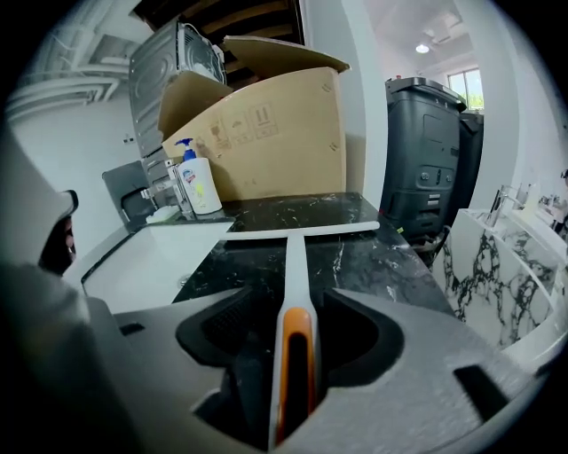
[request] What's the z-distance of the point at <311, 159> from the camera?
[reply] Close to 29.2 centimetres.
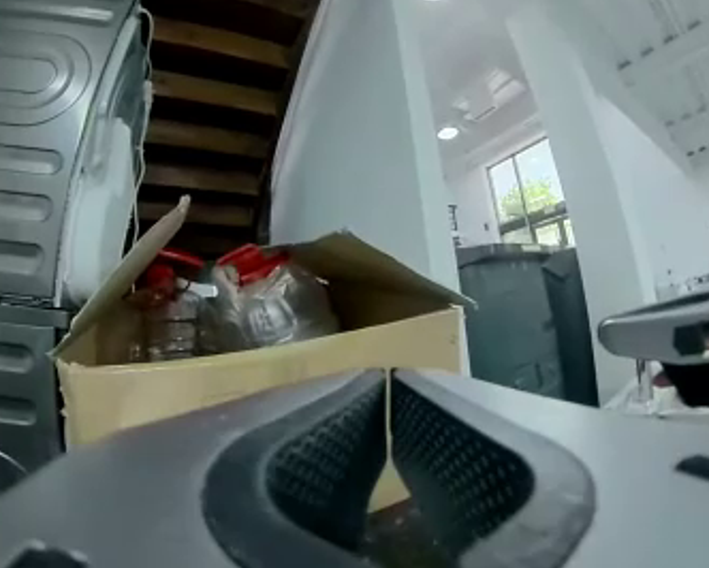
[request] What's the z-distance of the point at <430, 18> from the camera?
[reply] Close to 275.0 centimetres.
